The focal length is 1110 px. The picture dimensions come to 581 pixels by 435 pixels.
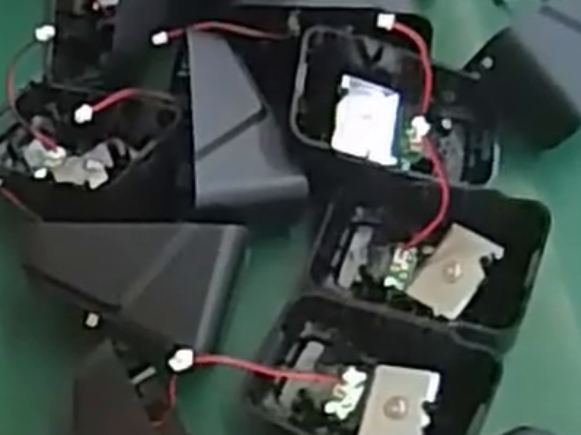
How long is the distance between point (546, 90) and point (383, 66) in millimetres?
53

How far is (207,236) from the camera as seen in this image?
0.320 metres

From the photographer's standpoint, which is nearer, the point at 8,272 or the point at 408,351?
the point at 408,351

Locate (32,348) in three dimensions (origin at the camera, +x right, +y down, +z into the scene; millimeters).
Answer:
(-85, 43, 363)

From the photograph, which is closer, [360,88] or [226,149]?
[226,149]

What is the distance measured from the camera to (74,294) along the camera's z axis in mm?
324

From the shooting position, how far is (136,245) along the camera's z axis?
1.054 feet

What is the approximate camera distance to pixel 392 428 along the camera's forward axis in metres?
0.322

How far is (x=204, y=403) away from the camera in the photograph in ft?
1.119

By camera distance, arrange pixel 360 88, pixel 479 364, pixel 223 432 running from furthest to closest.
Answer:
pixel 360 88 → pixel 223 432 → pixel 479 364

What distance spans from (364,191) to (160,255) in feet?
0.230

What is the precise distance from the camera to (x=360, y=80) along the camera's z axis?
0.375 metres

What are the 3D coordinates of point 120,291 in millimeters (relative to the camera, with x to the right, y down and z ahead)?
(-50, 22, 322)

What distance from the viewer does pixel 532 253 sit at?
0.321 metres

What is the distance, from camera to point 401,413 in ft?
1.060

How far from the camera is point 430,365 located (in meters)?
0.325

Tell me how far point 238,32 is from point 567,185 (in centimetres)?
12.1

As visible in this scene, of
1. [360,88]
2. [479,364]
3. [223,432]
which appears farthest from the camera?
[360,88]

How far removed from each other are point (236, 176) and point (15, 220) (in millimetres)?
90

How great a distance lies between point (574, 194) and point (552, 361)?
2.26 inches

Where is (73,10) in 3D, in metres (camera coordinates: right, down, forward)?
(-0.077, -0.074, 0.392)

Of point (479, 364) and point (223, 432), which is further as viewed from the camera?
point (223, 432)

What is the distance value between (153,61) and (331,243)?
8.5 cm
